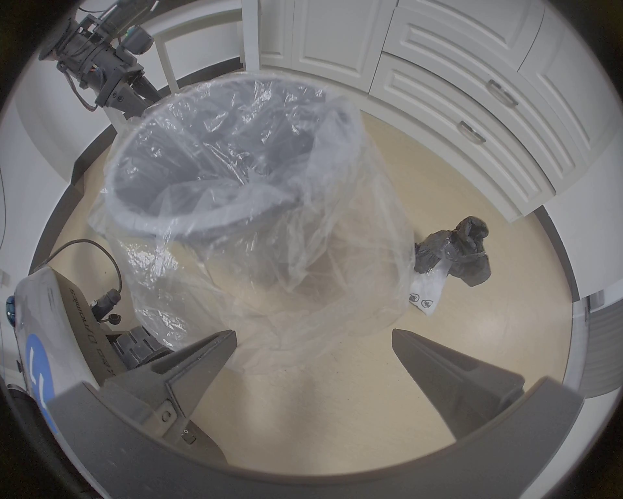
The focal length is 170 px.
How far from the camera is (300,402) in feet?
0.744

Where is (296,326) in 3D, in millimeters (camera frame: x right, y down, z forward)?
(-25, 131, 274)

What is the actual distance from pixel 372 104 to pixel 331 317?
773 mm

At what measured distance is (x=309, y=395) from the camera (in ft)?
0.763

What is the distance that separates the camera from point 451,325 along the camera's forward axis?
293mm

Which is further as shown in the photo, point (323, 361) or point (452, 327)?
point (452, 327)

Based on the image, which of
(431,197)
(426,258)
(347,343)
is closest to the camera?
(426,258)

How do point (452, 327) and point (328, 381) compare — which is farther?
point (452, 327)

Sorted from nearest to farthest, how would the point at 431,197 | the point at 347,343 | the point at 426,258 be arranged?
the point at 426,258, the point at 347,343, the point at 431,197

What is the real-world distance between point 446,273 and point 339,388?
273 mm

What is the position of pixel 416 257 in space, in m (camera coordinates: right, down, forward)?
(0.175, 0.013, 0.253)

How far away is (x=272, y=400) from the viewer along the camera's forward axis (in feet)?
0.733

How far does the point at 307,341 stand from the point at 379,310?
0.475 ft

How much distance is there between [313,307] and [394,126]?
734mm

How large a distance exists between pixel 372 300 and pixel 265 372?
229mm

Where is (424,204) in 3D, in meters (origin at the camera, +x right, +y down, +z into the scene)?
(0.313, -0.125, 0.406)

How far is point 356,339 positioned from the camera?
0.275 meters

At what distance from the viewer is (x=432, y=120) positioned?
42.7 cm

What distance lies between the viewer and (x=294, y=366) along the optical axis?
0.821ft

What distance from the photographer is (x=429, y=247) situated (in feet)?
0.801

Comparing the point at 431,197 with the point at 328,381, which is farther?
the point at 431,197

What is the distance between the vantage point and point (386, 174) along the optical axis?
1.376ft

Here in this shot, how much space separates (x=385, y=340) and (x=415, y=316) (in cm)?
8.3
